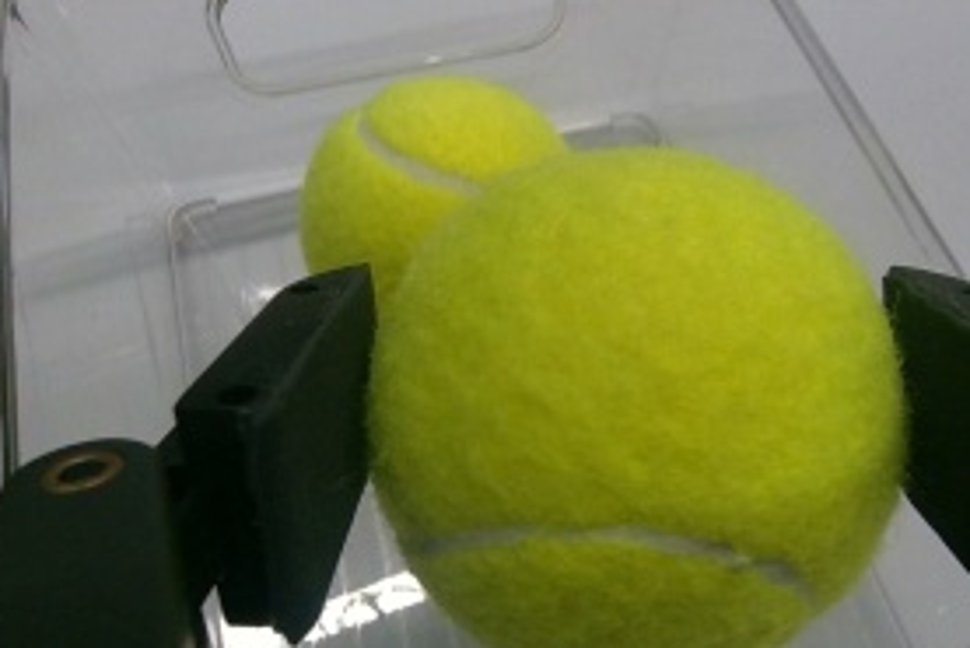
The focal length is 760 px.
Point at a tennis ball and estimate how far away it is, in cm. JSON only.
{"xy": [635, 411], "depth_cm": 7.3}
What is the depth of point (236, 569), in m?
0.078
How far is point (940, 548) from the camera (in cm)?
19.0
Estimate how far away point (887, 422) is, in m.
0.085
